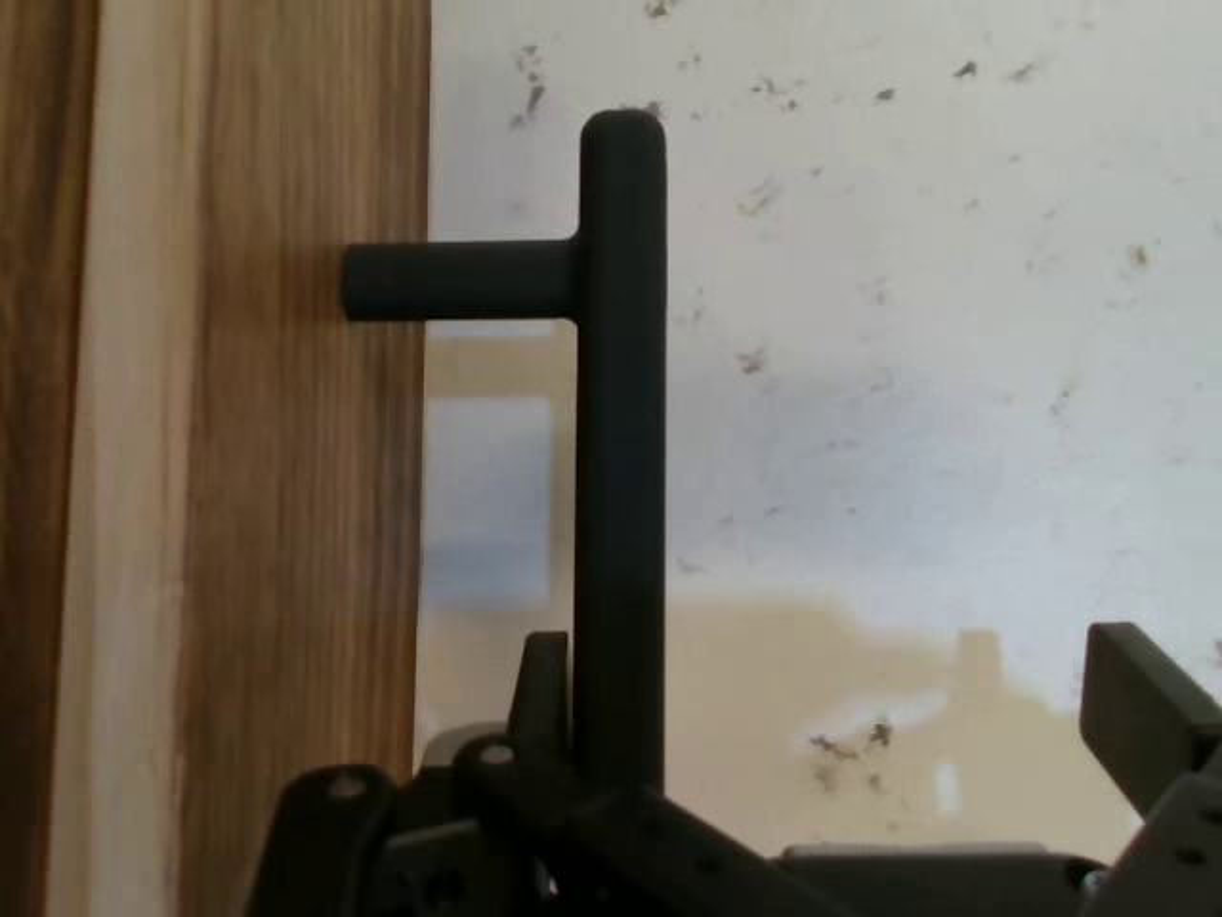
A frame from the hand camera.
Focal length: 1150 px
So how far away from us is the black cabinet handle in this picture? Approx. 18.3 cm
